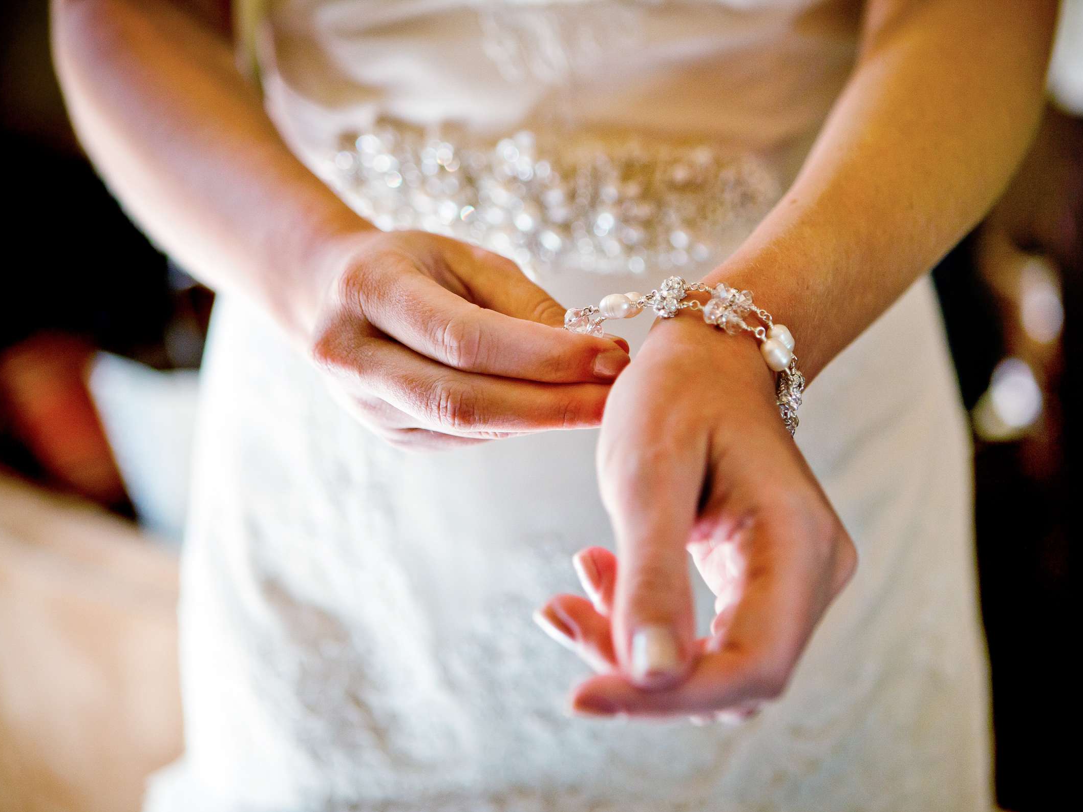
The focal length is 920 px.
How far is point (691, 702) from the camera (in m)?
0.223
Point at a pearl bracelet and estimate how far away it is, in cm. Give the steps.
Location: (718, 316)
Edge pixels: (573, 308), (797, 360)
Size in pixels = √((797 − 573)² + (360 − 308)²) = 230 px
Physical size ≈ 7.2 cm
Depth = focal length × physical size ÷ size in pixels = 920 × 7.2 ÷ 230 = 28.8 cm
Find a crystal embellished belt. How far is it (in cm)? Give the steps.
Location: (558, 194)
Edge pixels: (330, 176), (765, 209)
Size in pixels = √((765 − 330)² + (209 − 176)²) = 436 px
Physical size ≈ 20.3 cm
Depth = focal length × physical size ÷ size in pixels = 920 × 20.3 ÷ 436 = 42.8 cm
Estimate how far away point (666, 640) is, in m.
0.219
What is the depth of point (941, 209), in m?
0.355
